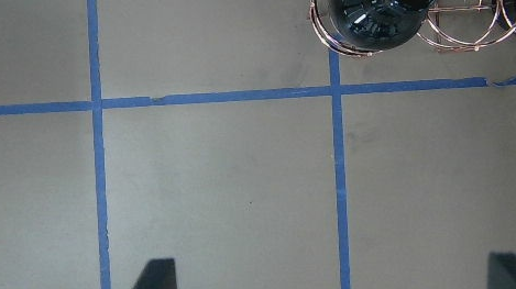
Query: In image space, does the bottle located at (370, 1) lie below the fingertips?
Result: No.
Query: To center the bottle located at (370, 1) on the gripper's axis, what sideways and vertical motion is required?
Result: Move 0.039 metres right and 0.089 metres up to align with the bottle located at (370, 1).
